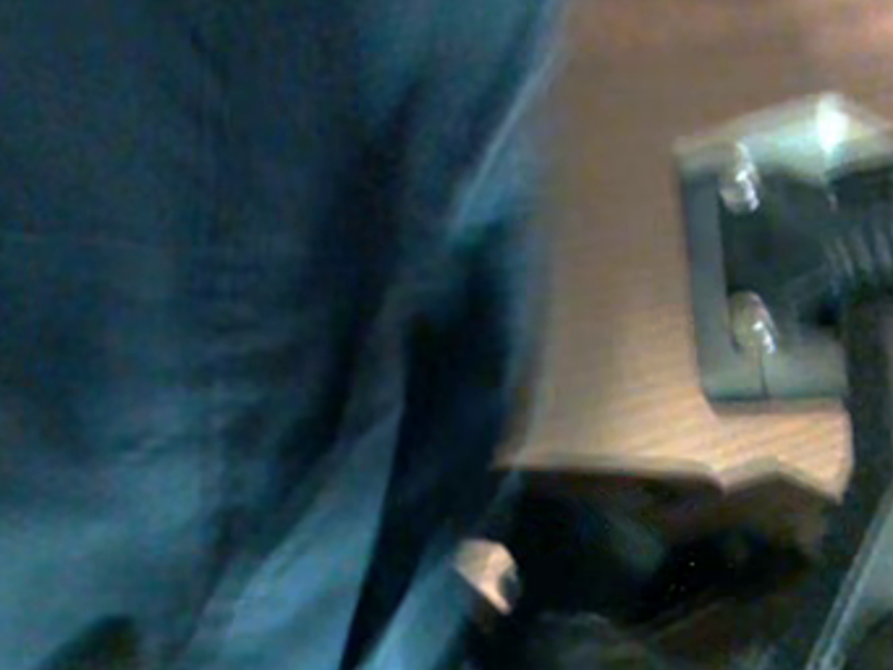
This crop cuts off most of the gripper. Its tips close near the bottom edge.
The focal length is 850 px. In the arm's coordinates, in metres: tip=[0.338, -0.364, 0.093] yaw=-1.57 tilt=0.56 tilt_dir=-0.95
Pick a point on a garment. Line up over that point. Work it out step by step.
Garment: pixel (24, 171)
Going straight down, the gripper lands at: (155, 456)
Gap right in the image ≈ -0.024 m
Gap up in the image ≈ 0.058 m
Image right, in the arm's axes = (cos(yaw), sin(yaw)) = (cos(-1.57), sin(-1.57)) = (0.001, -1.000)
Image up, in the arm's axes = (-sin(yaw), cos(yaw)) = (1.000, 0.001)
Move = gap right × image right + gap up × image up = -0.024 × (0.001, -1.000) + 0.058 × (1.000, 0.001) = (0.058, 0.024) m
New position = tip + move = (0.338, -0.364) + (0.058, 0.024) = (0.396, -0.340) m
Distance to move = √(0.058² + 0.024²) = 0.063 m
Lined up already (within 0.02 m)? 0.063 ≥ 0.02, so no
